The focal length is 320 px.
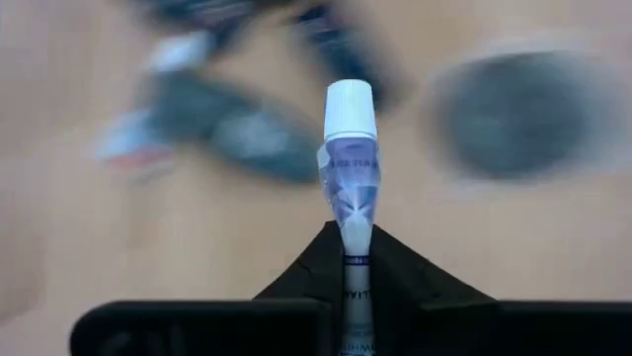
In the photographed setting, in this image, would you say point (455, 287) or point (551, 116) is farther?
point (551, 116)

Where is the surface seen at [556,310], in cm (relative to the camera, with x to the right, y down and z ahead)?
(2.6, 1.4, 3.5)

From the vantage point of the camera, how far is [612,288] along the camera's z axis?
6.61 inches

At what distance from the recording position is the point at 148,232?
0.210 m

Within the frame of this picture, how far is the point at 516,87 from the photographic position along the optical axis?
0.196 meters

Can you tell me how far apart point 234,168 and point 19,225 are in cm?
16.1

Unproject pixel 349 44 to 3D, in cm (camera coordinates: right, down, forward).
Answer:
(2.2, -9.4, 22.5)

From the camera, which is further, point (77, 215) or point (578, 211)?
point (77, 215)

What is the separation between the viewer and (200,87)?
227 millimetres

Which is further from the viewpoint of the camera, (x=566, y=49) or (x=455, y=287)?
(x=566, y=49)

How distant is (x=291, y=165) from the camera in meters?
0.199

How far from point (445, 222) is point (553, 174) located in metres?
0.069

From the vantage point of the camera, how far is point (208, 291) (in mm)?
196

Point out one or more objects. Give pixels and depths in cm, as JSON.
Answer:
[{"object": "small white-capped tube", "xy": [348, 169], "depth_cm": 9.2}]

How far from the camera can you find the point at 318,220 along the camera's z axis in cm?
19.8

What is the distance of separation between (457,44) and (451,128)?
6.1 cm

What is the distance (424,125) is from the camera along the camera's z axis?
0.668ft
